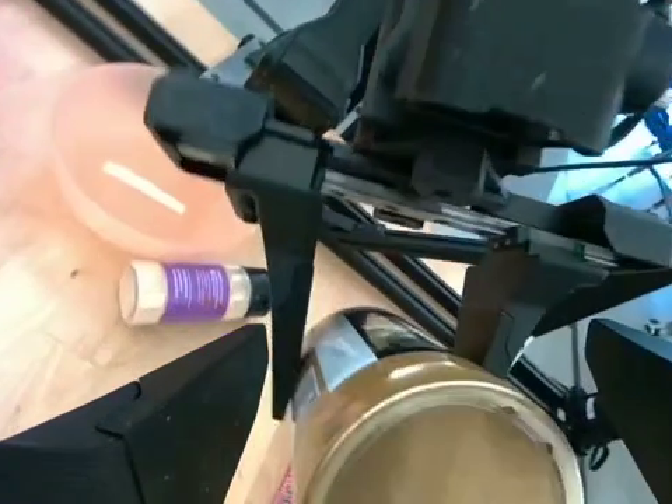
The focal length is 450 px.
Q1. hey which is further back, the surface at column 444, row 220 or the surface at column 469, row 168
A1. the surface at column 444, row 220

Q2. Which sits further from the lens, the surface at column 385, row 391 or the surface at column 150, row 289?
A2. the surface at column 150, row 289

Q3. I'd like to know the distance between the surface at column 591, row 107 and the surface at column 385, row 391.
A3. ~7.9cm

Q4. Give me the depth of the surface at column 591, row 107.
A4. ~10.0cm

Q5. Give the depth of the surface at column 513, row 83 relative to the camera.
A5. ~10.0cm

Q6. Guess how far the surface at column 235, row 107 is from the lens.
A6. ~13.6cm

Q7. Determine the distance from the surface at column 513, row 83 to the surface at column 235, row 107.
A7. ~7.8cm

